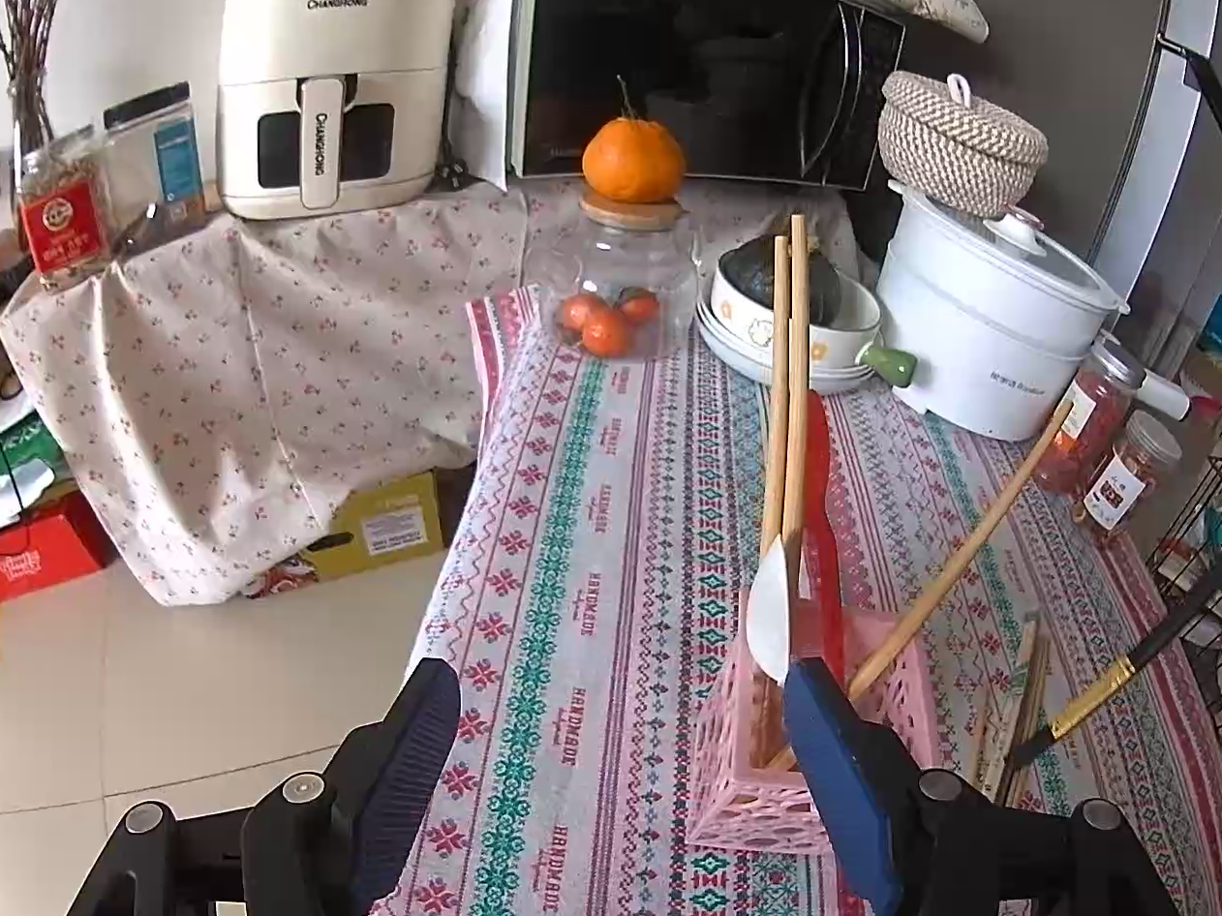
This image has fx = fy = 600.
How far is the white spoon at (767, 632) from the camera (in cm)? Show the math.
True size ≈ 4.1 cm
Edges: (766, 553), (768, 676)
Size in the image = sqrt((768 - 766)^2 + (676 - 553)^2) = 123 px
Depth = focal length * true size / size in the image = 600 * 4.1 / 123 = 20.0 cm
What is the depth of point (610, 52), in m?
0.420
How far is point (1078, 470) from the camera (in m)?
0.438
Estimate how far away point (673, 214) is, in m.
0.436
